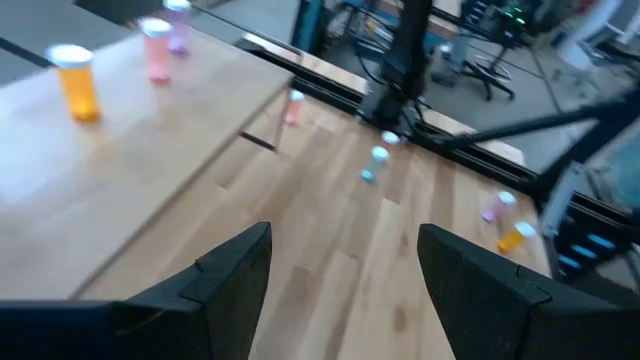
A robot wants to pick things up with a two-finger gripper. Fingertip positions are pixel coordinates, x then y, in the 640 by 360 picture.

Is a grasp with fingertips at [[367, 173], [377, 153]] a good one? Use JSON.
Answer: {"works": true}

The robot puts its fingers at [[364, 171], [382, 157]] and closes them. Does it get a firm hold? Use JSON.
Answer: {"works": true}

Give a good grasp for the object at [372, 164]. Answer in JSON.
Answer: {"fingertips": [[360, 157], [388, 172]]}

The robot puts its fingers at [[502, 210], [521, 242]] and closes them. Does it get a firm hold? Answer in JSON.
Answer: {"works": false, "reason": "finger_hits_object"}

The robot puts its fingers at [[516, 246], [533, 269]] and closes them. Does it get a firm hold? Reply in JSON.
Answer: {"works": false, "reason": "finger_hits_object"}

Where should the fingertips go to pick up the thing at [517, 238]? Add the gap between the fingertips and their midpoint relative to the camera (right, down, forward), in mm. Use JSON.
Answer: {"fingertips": [[503, 228], [525, 249]], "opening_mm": 45, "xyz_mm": [323, 94, 540]}

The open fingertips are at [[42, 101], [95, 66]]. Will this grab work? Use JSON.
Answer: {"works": true}

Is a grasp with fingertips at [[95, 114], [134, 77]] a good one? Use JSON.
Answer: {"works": false, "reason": "misses"}

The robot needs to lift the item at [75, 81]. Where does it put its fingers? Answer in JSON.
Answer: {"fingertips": [[37, 76], [116, 96]]}

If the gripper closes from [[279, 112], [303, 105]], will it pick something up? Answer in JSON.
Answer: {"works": true}

